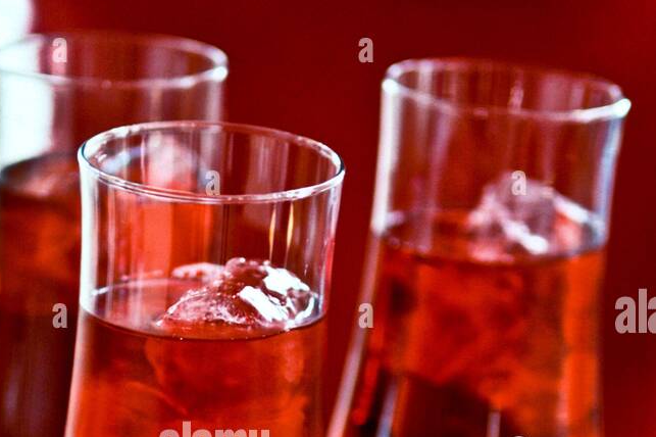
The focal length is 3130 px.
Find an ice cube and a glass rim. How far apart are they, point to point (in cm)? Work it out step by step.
Ice cube: at (240, 300), depth ~ 73.3 cm
Glass rim: at (219, 195), depth ~ 72.2 cm
Difference in the image plane ~ 2.4 cm
Depth difference = 73.3 - 72.2 = 1.1 cm
Total distance = sqrt(difference in the image plane**2 + depth difference**2) = sqrt(2.4**2 + 1.1**2) = 2.6 cm
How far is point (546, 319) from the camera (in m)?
0.84
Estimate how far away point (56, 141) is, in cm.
84.9
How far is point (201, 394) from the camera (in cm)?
72.6
